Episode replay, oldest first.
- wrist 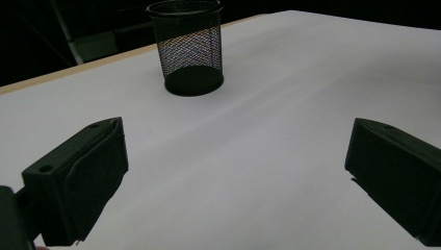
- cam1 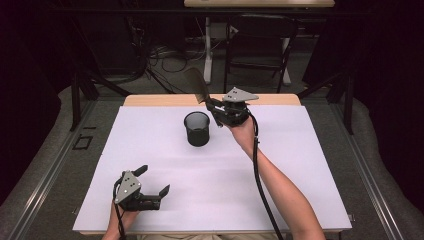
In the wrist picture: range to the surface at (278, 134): 22.9 centimeters
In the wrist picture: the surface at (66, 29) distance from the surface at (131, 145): 149.7 centimeters
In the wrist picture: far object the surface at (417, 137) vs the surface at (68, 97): the surface at (68, 97)
